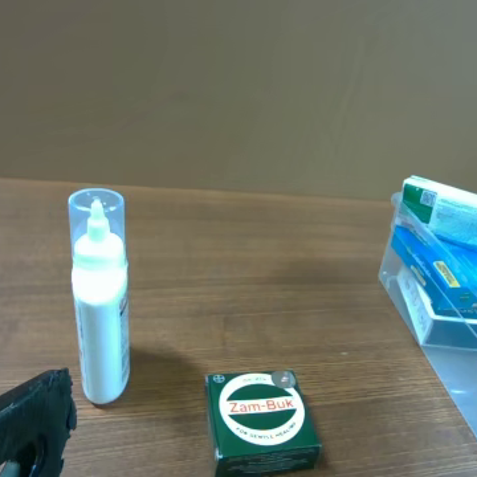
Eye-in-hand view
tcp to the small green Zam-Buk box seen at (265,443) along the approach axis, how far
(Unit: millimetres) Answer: 106 millimetres.
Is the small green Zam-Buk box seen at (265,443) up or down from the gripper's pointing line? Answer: Down.
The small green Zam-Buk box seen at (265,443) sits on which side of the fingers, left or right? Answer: Left.
